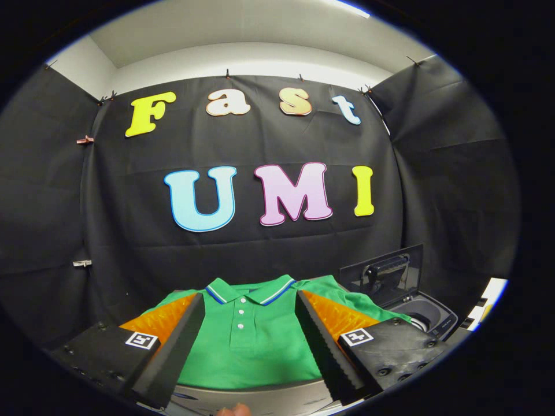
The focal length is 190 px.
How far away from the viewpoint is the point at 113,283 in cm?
60.6

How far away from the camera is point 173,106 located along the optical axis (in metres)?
0.805

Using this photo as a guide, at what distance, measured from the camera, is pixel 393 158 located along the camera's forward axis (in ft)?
3.682

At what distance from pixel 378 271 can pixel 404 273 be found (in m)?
0.160

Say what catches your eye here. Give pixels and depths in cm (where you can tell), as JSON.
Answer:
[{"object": "washing machine", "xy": [427, 320]}, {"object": "green polo shirt", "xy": [251, 346], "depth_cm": 18.5}]

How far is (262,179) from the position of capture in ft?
2.951

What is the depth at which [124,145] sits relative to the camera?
0.717m

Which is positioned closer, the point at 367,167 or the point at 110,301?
the point at 110,301

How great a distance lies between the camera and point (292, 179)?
94.0 cm

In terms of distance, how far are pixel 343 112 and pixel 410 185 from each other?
2.355 feet

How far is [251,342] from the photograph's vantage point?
0.636 feet

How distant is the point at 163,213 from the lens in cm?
76.4

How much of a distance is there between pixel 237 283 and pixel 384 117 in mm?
1610

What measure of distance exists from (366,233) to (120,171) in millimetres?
1405

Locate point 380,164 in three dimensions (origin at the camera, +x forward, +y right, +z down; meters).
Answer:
(1.095, 0.686, -0.326)

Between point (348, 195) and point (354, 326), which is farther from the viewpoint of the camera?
point (348, 195)

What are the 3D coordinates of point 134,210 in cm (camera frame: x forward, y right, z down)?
(72.1, -67.4, 0.4)

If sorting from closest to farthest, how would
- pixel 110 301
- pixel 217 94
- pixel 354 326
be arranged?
1. pixel 354 326
2. pixel 110 301
3. pixel 217 94
